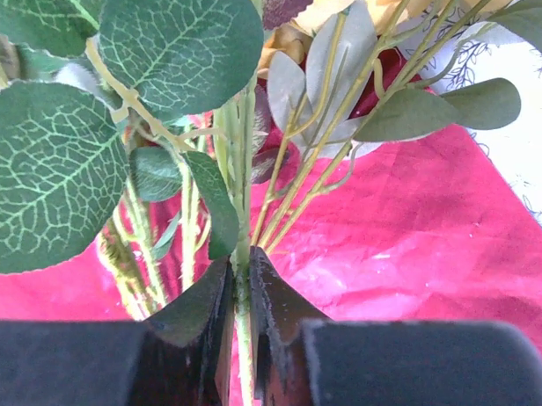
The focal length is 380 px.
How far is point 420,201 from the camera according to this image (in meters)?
0.20

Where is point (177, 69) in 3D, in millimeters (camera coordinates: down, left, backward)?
(-33, 23, -93)

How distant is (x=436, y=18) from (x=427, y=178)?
0.07m

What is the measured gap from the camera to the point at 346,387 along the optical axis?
30 millimetres

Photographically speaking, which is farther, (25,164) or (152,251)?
(152,251)

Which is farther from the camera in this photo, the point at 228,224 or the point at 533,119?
the point at 533,119

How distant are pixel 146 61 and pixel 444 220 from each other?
165 millimetres

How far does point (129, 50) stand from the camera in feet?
0.29

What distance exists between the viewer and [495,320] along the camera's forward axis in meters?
0.21

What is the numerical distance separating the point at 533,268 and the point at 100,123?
201 mm

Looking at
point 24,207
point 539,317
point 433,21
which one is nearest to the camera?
point 24,207

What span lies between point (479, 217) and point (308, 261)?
9.3 centimetres

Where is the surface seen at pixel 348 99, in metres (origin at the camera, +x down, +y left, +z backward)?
(-0.046, -0.035, -0.175)

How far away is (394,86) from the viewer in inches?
6.53

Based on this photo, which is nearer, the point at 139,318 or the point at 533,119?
the point at 533,119

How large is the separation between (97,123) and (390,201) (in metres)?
0.16

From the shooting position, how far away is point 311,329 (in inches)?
1.29

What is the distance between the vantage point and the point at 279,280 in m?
0.11

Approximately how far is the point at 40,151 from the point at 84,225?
0.065 feet

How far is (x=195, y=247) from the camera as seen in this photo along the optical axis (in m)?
0.23

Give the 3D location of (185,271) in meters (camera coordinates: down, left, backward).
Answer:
(0.042, 0.053, -0.229)

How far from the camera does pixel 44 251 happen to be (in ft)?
0.27

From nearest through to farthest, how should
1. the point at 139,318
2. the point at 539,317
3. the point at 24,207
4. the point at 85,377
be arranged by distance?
1. the point at 85,377
2. the point at 24,207
3. the point at 539,317
4. the point at 139,318
